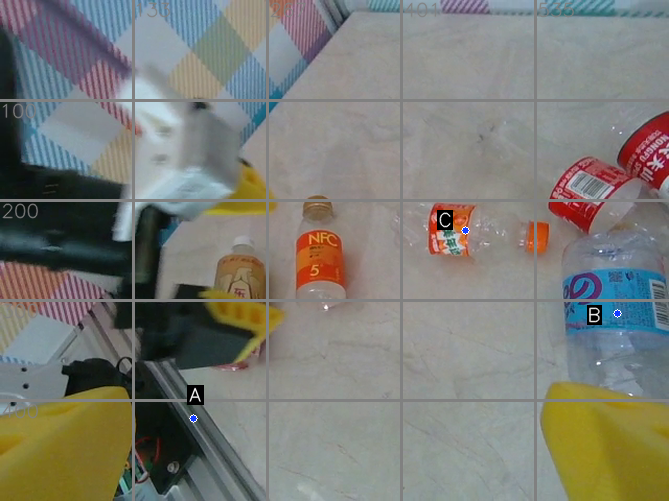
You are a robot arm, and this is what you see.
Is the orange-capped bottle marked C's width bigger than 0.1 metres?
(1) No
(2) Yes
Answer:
1
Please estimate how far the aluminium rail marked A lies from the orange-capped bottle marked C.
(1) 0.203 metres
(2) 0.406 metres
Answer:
2
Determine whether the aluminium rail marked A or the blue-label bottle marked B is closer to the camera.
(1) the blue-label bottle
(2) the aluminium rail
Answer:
1
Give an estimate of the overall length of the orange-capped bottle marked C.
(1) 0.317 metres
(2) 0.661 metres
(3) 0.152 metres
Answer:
3
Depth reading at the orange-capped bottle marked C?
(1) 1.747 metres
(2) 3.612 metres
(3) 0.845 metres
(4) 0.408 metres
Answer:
4
